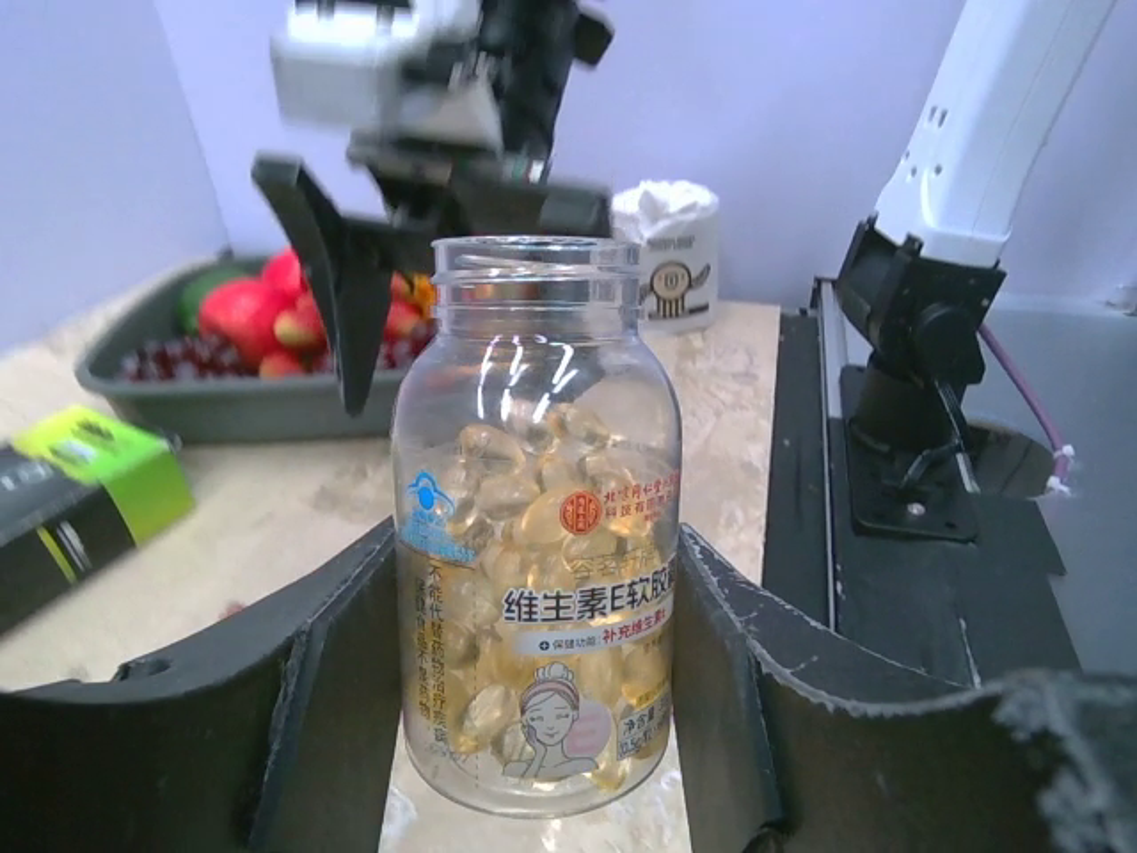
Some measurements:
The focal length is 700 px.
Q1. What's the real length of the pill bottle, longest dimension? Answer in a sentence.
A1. The actual length of the pill bottle is close to 9.1 cm.

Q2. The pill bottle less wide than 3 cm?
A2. No.

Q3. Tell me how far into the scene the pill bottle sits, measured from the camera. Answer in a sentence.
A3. Relative to the camera, the pill bottle sits at a depth of 10.5 cm.

